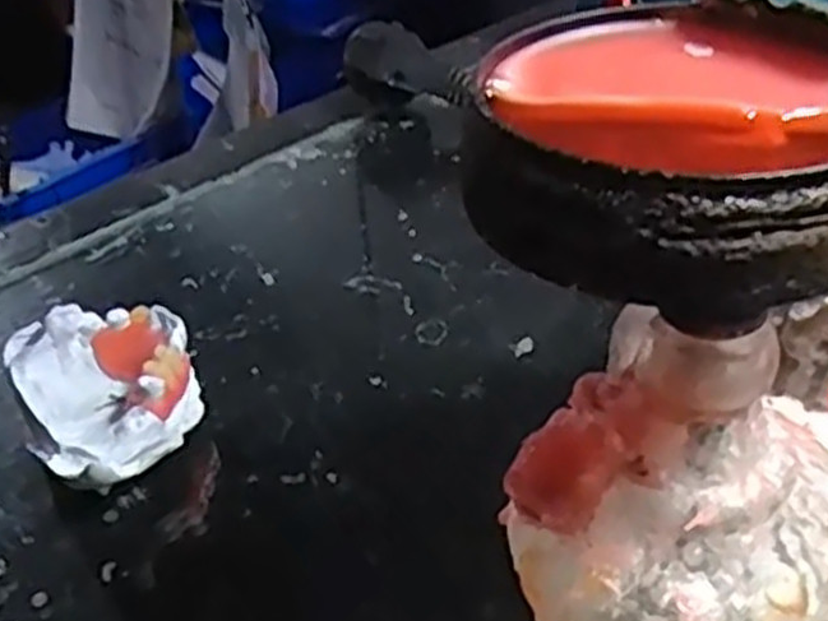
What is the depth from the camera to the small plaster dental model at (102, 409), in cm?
30.0
